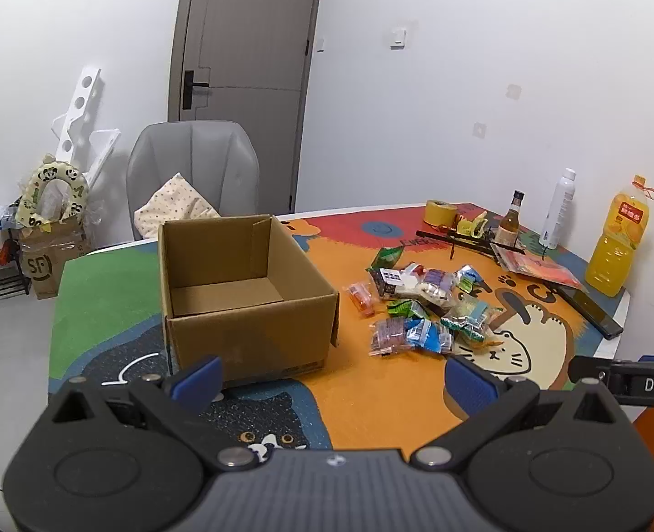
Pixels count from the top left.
Question: Is the camera more than 1.5 feet away from the grey chair at (192, 173)? Return a boolean.
Answer: true

Question: Need the closer of the surface at (232, 358) and the surface at (123, 176) to the camera.
Answer: the surface at (232, 358)

Question: How much distance lies between the grey chair at (192, 173) and the surface at (291, 142), point to point? (in feet)
Answer: 3.9 feet

Question: depth of the surface at (374, 90)
(in feet)
Answer: 4.9 feet

Question: Which is nearer to us in this shot, the surface at (291, 142) or the surface at (224, 88)?
Answer: the surface at (224, 88)

Question: What distance separates the surface at (268, 38) from the camera? (in feet)
Answer: 5.6 feet

Question: What depth does the camera see the surface at (344, 194) at? (in feet)
Answer: 6.1 feet

